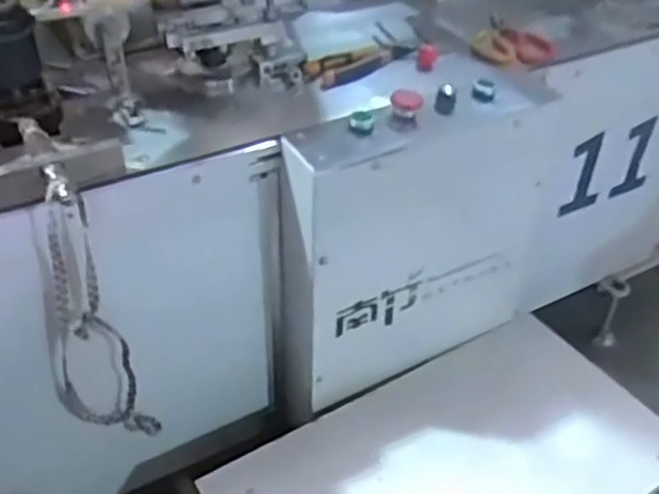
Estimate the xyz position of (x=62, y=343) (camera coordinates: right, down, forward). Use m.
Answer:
(-0.288, 0.104, 0.784)

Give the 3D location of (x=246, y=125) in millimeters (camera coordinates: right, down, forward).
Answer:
(-93, -136, 822)

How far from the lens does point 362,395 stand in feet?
3.294

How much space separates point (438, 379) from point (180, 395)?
35.3cm

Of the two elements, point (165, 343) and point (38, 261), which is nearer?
point (38, 261)

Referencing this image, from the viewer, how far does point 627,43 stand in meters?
1.075

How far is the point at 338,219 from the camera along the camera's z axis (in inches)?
32.47

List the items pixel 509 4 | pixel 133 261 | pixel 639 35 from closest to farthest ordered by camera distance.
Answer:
1. pixel 133 261
2. pixel 639 35
3. pixel 509 4

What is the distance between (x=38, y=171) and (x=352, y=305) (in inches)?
16.15

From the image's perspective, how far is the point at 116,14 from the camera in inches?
32.09

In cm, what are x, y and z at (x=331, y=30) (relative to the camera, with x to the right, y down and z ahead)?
(0.3, -30.8, 103.9)

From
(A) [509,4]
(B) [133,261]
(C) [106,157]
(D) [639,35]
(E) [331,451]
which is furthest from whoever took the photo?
(A) [509,4]

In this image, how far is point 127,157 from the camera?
76.5 cm

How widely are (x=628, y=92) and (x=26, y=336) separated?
895 mm

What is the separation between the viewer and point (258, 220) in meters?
0.866

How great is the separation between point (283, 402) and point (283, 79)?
464 millimetres

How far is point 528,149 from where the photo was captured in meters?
0.929

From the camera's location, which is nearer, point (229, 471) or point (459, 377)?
point (229, 471)

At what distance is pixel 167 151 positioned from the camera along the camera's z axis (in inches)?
30.46

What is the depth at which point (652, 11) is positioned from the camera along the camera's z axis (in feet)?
3.783

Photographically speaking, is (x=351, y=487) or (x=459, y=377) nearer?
(x=351, y=487)

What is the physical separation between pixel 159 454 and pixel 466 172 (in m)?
0.538

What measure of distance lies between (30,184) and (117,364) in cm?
24.9
